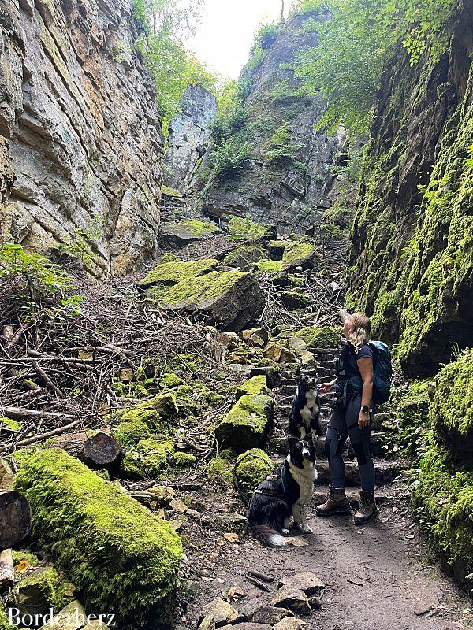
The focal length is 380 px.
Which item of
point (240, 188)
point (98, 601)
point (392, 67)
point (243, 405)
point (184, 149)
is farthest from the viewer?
point (184, 149)

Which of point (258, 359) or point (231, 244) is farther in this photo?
point (231, 244)

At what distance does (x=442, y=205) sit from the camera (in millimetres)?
5988

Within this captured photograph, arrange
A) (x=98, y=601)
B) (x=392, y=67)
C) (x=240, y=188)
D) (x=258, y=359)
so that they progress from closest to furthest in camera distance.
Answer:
(x=98, y=601) < (x=258, y=359) < (x=392, y=67) < (x=240, y=188)

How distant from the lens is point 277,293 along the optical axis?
1270 centimetres

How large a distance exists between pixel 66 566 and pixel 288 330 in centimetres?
895

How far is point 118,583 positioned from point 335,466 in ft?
8.83

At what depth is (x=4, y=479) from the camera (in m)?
2.71

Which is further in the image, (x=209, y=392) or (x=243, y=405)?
(x=209, y=392)

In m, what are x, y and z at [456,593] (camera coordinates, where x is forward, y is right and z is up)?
(2.76, 1.58, -2.00)

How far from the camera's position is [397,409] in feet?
18.0

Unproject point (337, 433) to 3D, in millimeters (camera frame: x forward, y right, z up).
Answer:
(4289, 1121, -1324)

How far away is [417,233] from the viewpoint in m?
7.08

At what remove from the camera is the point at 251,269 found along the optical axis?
43.7 feet

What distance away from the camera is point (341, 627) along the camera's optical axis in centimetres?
255

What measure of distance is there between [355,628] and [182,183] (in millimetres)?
27689

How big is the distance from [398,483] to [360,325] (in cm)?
199

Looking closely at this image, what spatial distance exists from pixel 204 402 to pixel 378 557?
3.38 meters

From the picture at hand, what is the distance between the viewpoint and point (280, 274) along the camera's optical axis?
1397cm

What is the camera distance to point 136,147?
16.0 metres

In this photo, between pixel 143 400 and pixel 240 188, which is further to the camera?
pixel 240 188

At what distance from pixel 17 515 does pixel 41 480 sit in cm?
41

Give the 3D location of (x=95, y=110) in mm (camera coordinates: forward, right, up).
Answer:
(12531, -4587, 6668)
